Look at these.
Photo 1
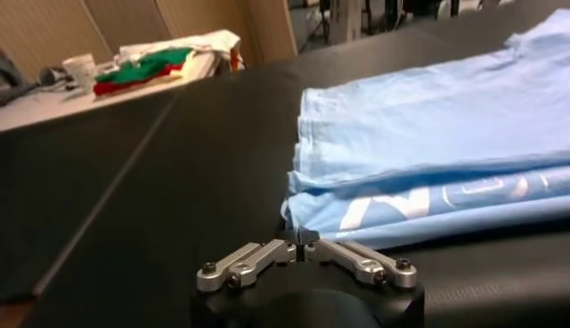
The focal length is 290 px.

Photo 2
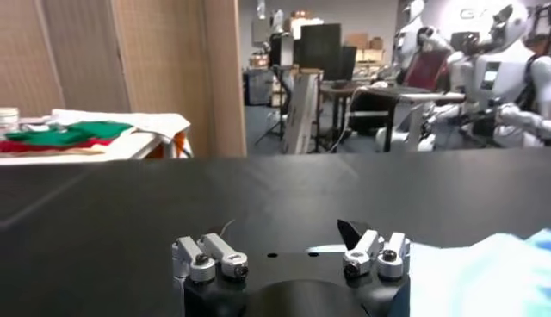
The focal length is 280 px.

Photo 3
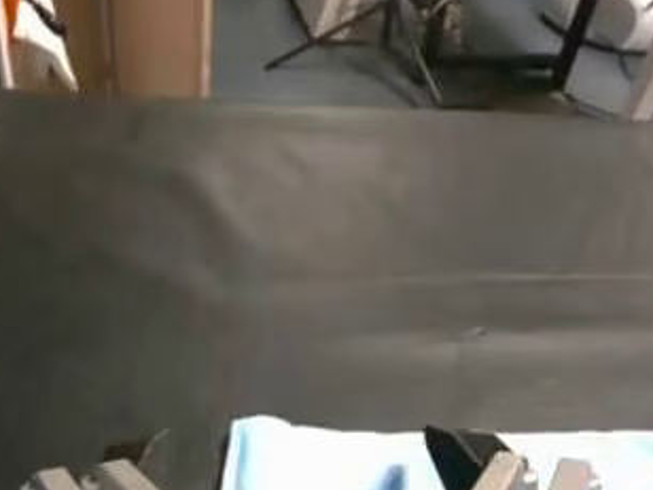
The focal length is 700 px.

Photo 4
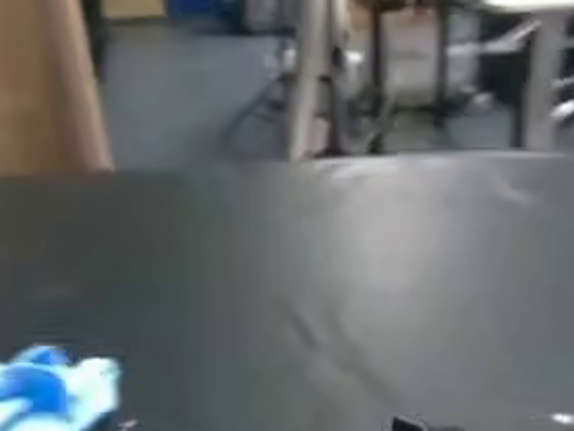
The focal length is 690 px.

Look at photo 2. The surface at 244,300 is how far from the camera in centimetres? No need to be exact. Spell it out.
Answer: Fourteen centimetres
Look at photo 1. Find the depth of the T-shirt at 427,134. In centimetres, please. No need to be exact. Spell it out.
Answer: Thirty-two centimetres
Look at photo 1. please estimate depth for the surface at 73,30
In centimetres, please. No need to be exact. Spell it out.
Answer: One hundred seventy-eight centimetres
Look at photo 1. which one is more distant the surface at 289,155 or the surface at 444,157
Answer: The surface at 289,155
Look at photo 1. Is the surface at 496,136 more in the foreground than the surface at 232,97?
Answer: Yes
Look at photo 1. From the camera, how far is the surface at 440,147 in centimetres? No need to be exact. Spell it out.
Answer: Twenty-nine centimetres
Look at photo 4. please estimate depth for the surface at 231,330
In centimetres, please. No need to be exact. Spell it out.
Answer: Forty-one centimetres
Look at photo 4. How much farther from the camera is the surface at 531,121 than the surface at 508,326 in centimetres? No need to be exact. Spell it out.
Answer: One hundred thirty-nine centimetres
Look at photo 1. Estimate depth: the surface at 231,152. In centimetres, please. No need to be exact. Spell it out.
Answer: Thirty-nine centimetres
